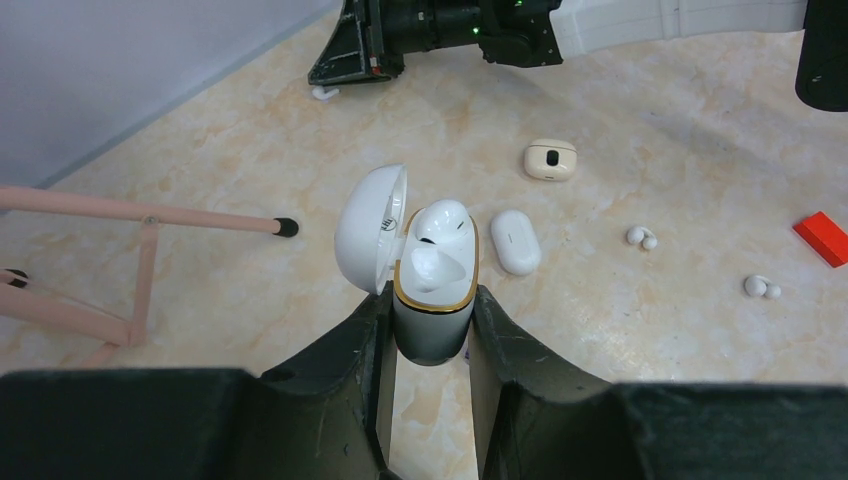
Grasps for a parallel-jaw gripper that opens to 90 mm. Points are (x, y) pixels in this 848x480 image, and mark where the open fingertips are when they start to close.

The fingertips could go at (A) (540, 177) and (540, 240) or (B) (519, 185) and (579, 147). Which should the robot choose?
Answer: B

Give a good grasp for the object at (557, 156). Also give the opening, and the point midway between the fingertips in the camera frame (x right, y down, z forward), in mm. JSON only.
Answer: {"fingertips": [[518, 161], [578, 167]], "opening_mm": 63, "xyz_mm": [126, -81, 462]}

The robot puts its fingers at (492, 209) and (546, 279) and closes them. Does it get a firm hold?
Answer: Yes

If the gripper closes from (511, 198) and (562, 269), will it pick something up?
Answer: No

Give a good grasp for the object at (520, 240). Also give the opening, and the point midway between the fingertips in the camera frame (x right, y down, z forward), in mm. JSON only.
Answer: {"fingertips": [[485, 252], [544, 239]], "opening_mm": 60, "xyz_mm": [82, 6, 426]}

